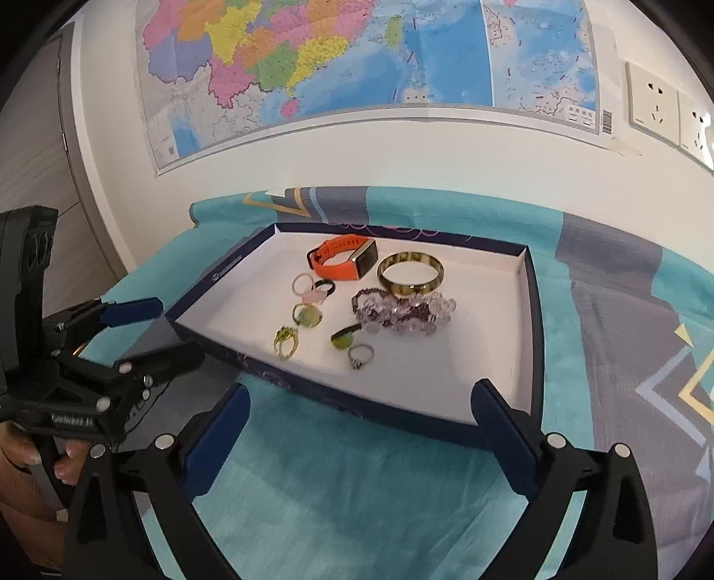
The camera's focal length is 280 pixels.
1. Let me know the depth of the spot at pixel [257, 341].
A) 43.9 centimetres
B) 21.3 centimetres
B
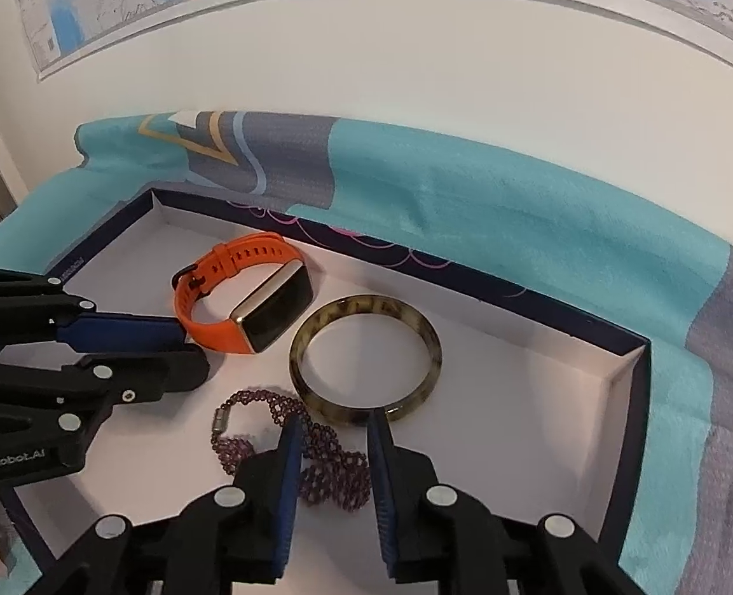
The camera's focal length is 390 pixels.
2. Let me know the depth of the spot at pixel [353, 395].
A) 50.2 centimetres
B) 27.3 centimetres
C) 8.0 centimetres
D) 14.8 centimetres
D
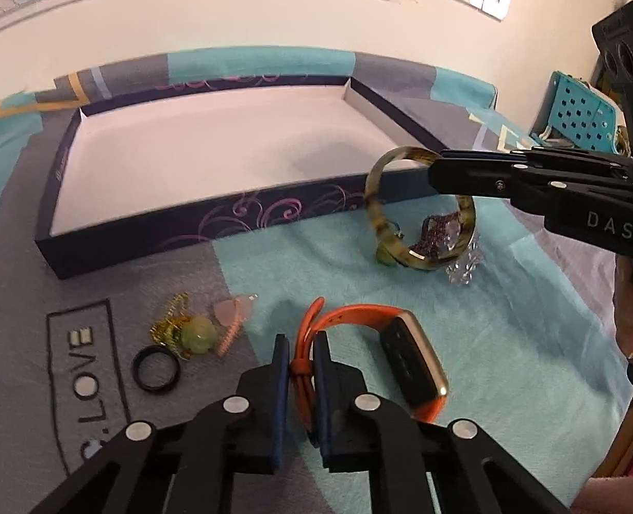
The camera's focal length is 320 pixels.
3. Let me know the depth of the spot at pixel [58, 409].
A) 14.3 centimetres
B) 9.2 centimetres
B
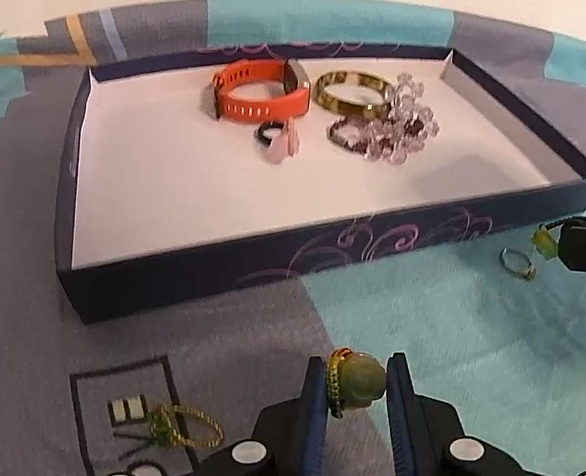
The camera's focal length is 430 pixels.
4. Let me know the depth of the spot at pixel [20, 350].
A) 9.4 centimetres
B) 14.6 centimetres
B
